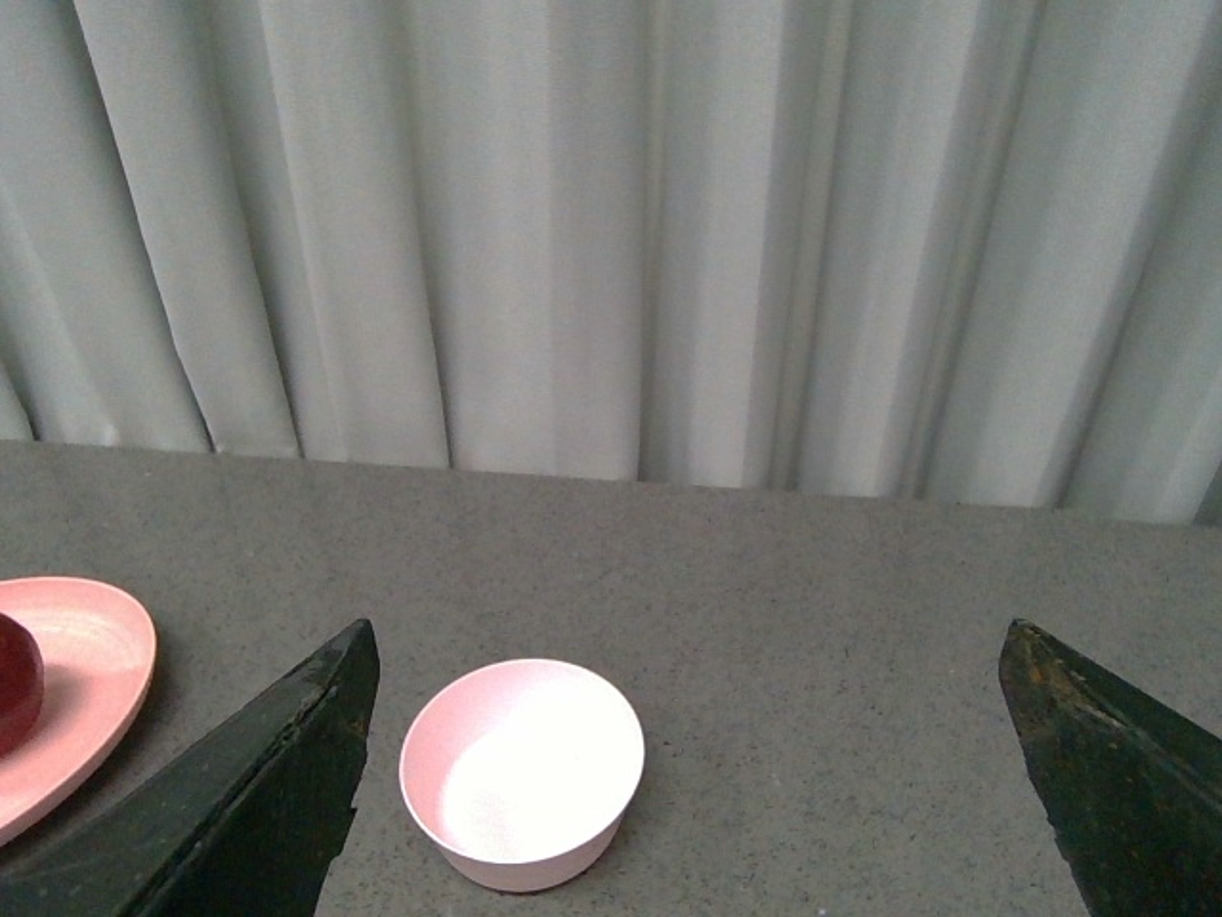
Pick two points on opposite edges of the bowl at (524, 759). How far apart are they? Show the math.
Actual size ≈ 12.3 cm
Edge pixels: (465, 874), (570, 663)
Apparent size = sqrt((570 - 465)^2 + (874 - 663)^2) = 236 px
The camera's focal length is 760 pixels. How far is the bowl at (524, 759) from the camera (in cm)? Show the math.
Depth = focal length * actual size / apparent size = 760 * 12.3 / 236 = 39.6 cm
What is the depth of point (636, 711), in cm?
46.6
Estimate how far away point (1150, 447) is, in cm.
64.1
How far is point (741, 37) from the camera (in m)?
0.508
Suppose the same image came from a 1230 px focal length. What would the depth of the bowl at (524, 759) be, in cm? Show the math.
Depth = focal length * actual size / apparent size = 1230 * 12.3 / 236 = 64.1 cm
